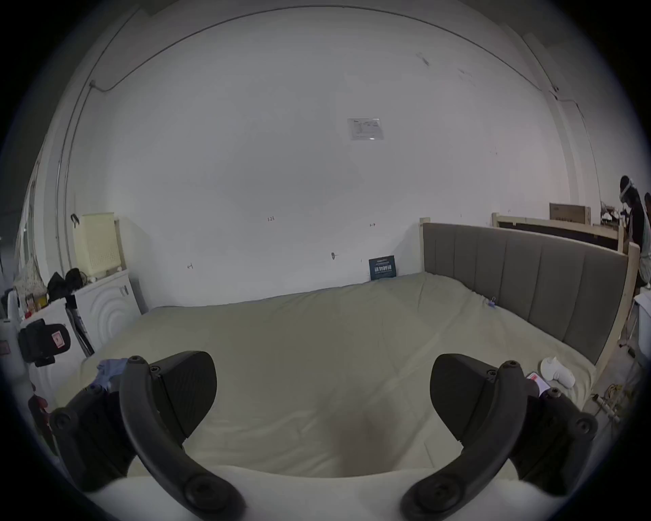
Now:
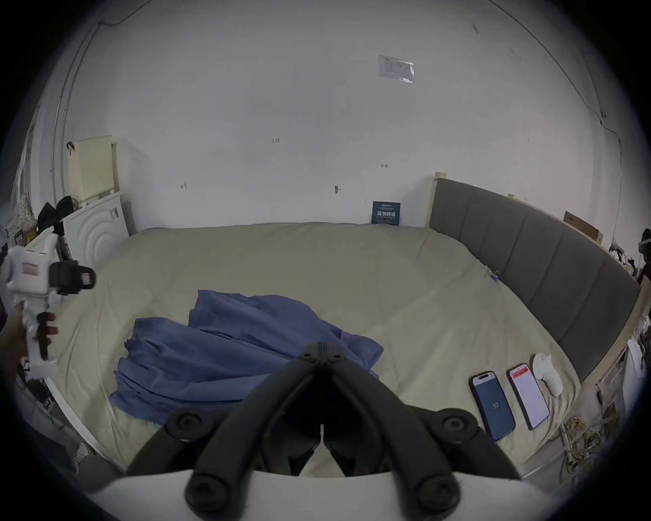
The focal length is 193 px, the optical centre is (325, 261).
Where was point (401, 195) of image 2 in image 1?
[393, 248]
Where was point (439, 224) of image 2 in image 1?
[433, 266]
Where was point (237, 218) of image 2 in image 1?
[245, 294]
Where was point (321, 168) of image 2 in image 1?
[316, 238]
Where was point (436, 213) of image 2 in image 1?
[428, 257]
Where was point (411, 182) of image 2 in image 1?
[400, 233]
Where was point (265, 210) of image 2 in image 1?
[270, 284]
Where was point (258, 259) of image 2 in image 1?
[274, 335]
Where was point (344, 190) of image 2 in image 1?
[340, 255]
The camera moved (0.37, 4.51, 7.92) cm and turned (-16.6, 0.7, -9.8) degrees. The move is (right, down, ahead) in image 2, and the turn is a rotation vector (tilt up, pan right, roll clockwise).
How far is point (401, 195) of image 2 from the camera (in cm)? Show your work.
In image 1: (393, 248)
Lens distortion: too large to triangulate
Estimated depth: about 106.8 cm
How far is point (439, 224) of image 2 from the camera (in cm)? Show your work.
In image 1: (433, 266)
Lens distortion: too large to triangulate
Estimated depth: about 92.6 cm
